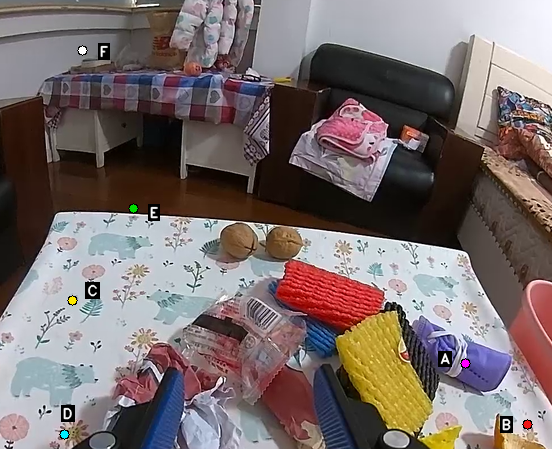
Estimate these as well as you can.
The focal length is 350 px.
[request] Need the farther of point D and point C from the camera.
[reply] point C
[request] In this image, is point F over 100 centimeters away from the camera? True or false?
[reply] true
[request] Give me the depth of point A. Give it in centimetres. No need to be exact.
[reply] 25
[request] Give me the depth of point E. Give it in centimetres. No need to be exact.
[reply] 145
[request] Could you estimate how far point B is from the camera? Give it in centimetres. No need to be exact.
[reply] 22
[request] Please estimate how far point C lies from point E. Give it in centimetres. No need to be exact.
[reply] 128
